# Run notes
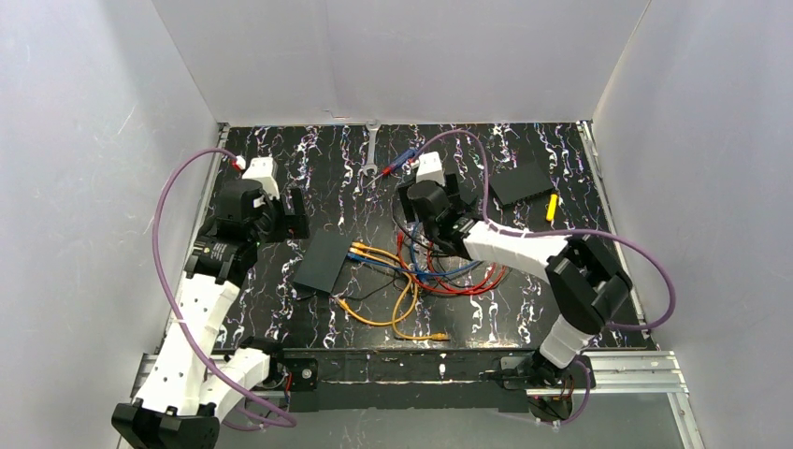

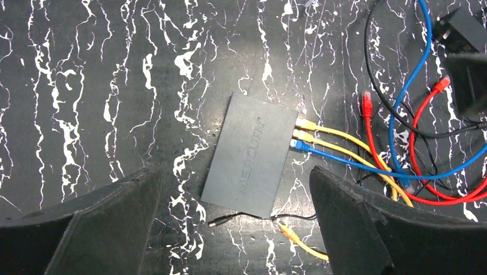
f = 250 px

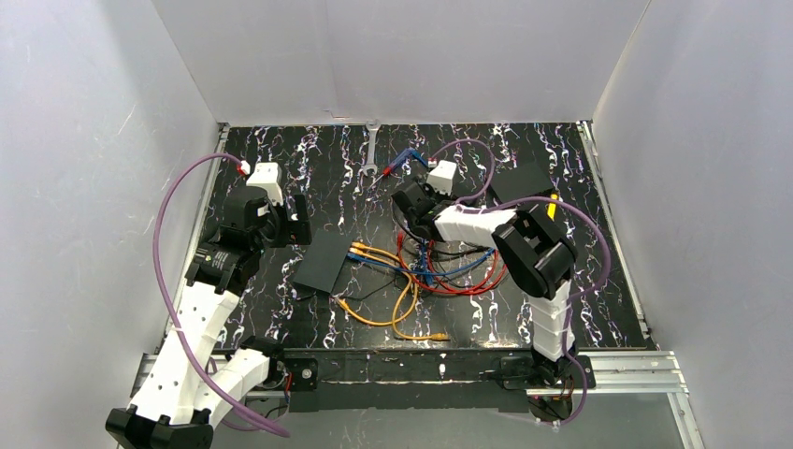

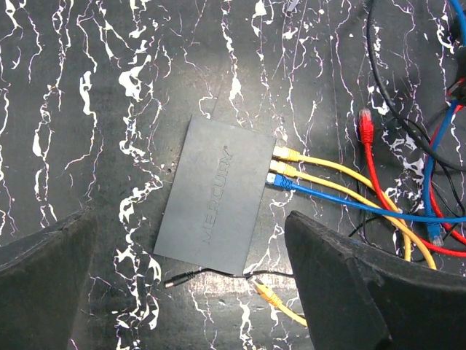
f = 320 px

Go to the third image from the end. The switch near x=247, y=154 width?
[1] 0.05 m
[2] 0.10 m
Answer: 2
